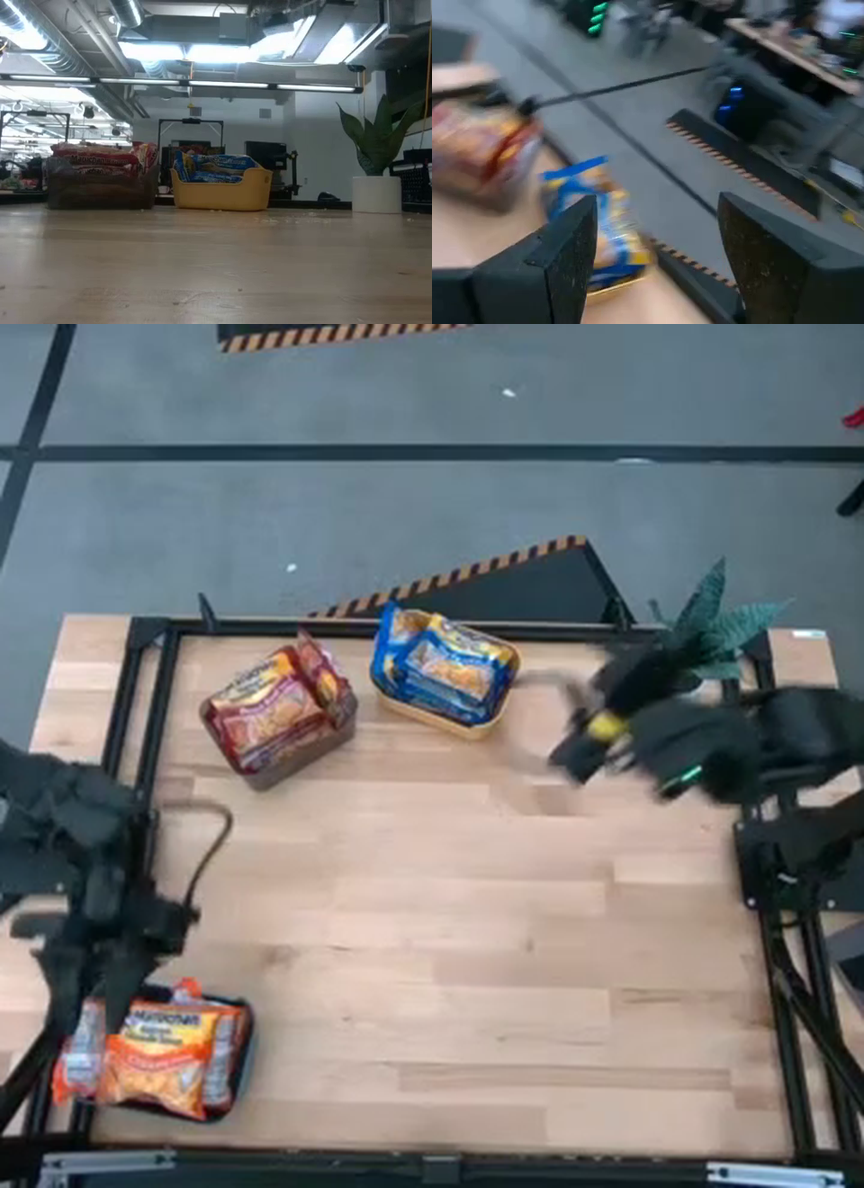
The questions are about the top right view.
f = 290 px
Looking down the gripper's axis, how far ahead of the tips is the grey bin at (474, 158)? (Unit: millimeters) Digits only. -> 335
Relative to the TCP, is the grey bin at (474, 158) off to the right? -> no
